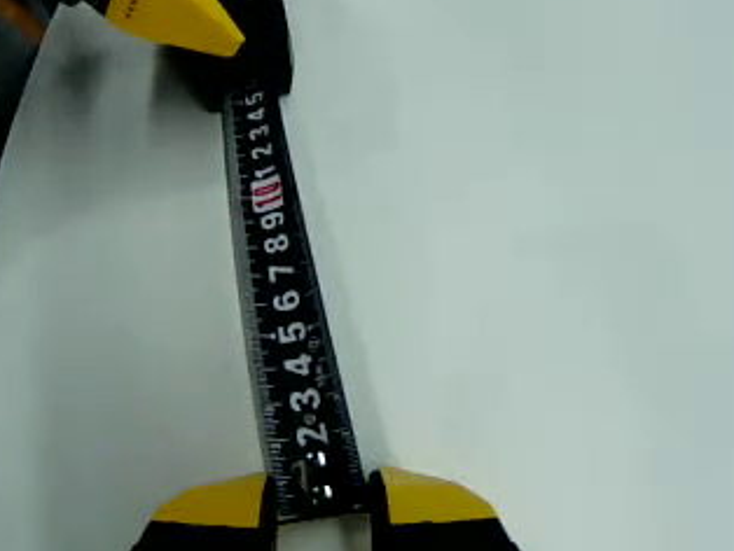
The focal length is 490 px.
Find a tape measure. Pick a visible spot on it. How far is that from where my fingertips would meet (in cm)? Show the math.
Where the fingertips would meet: at (344, 466), depth: about 12.5 cm
Tape measure: at (316, 475), depth: about 11.4 cm
Forward = object depth - fingertip depth = 11.4 - 12.5 = -1.1 cm
Right of the fingertips: about -0.7 cm
Down from the fingertips: about -0.3 cm
Total distance = sqrt(forward^2 + right^2 + down^2) = sqrt((-1.1)^2 + (-0.7)^2 + (-0.3)^2) = 1.3 cm
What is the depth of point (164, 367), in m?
0.151
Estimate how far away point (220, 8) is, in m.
0.156
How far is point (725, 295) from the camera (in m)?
0.135
